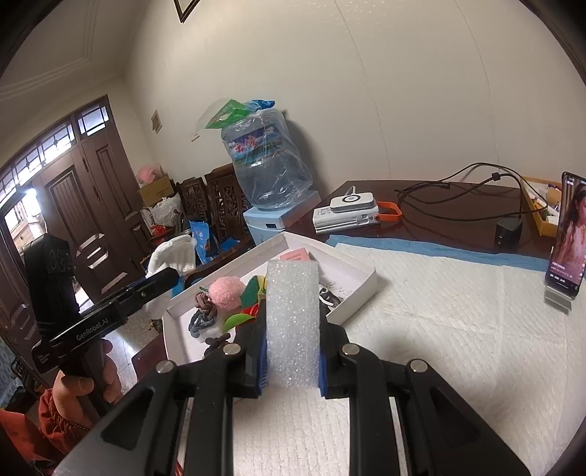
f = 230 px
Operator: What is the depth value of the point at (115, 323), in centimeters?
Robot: It's 12.1 centimeters away.
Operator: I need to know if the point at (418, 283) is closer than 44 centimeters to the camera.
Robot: yes
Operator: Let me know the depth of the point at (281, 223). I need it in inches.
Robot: 32.9 inches or so.
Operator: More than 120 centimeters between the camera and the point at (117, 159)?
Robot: yes
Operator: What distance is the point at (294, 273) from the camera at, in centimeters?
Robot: Roughly 11.0 centimeters.
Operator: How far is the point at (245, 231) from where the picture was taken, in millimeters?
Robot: The depth is 1326 millimeters.
